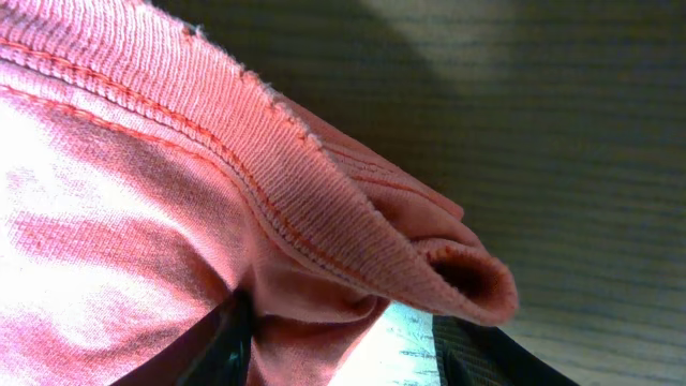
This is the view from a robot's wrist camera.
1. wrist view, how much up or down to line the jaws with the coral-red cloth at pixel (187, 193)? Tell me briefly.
About 3.2 cm up.
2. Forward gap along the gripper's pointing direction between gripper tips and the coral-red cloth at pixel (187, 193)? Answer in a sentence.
The coral-red cloth at pixel (187, 193) is 1.3 cm ahead.
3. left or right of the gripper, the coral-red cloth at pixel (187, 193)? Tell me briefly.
Hmm, left.
